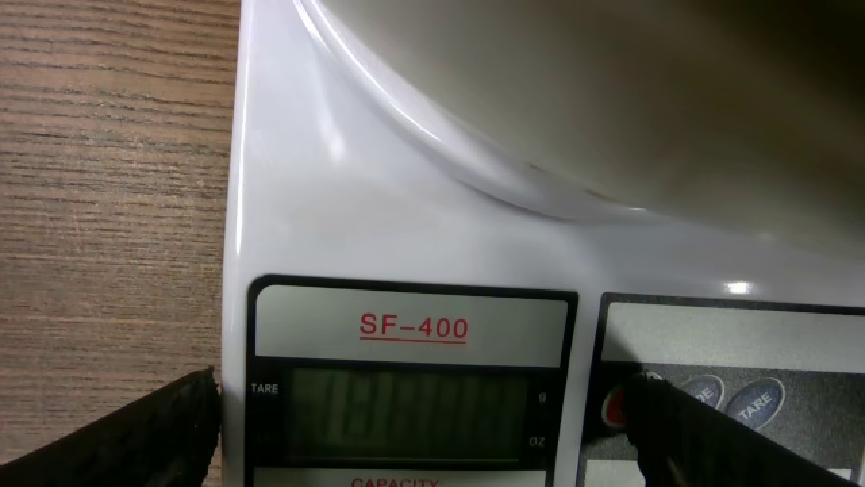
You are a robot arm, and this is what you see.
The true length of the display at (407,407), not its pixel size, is 50 mm.
